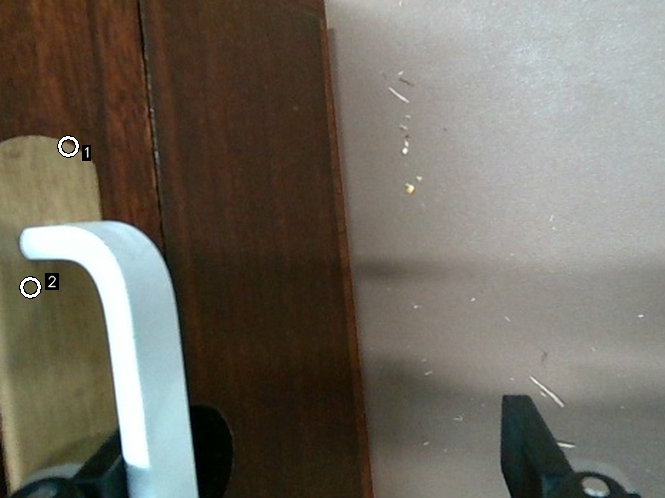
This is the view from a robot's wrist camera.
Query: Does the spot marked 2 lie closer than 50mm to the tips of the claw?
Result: No
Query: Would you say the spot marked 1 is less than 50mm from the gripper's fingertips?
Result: No
